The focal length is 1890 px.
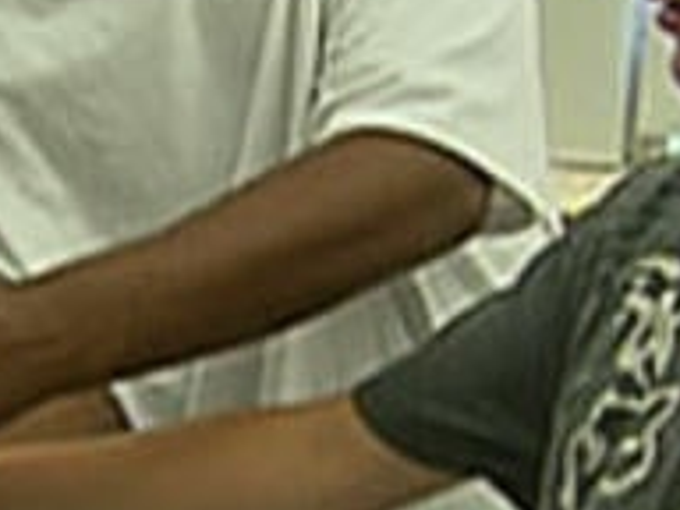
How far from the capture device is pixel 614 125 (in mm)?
4467

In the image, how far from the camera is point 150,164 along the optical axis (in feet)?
4.19

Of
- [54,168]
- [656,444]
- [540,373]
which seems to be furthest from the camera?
[54,168]

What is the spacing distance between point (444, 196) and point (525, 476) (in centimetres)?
17

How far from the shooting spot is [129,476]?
1103 millimetres

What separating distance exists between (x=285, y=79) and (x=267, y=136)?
4 centimetres

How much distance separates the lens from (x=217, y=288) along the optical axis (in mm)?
995

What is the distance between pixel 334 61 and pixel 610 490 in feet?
1.38

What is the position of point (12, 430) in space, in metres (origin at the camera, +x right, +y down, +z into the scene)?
(-0.20, 0.11, 1.17)

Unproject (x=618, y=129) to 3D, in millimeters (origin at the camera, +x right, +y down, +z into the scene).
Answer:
(625, -286, 4468)

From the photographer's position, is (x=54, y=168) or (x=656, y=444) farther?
(x=54, y=168)

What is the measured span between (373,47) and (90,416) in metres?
0.32

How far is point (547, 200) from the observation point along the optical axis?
49.0 inches

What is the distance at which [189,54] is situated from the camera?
4.12 ft

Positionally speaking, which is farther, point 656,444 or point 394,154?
point 394,154

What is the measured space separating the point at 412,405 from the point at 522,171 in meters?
0.18

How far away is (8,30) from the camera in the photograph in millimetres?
1324

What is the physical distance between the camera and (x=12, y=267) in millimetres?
1295

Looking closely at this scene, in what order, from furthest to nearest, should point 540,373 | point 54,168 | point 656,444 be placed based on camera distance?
point 54,168 > point 540,373 > point 656,444

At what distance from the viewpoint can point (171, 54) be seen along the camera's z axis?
1.26m

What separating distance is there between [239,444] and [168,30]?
31 cm

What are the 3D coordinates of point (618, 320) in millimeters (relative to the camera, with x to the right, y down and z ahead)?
(130, 31, 925)
